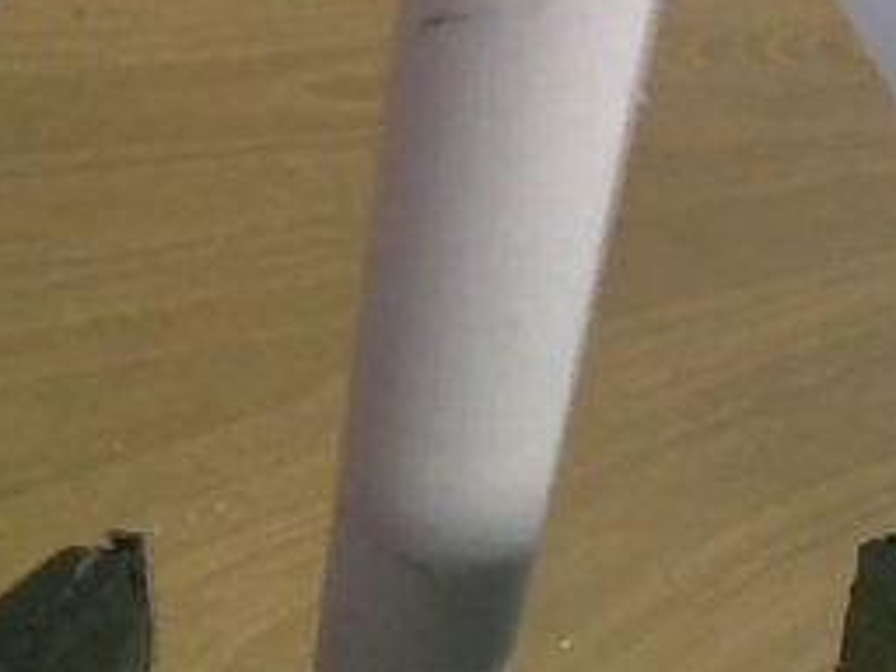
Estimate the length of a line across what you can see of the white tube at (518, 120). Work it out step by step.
True span ~ 1.2 cm
Endpoints: (388, 95), (625, 141)
Span in the image = sqrt((625 - 388)**2 + (141 - 95)**2) = 241 px
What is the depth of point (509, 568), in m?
0.082
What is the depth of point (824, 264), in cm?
47.5
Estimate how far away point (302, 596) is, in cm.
29.1
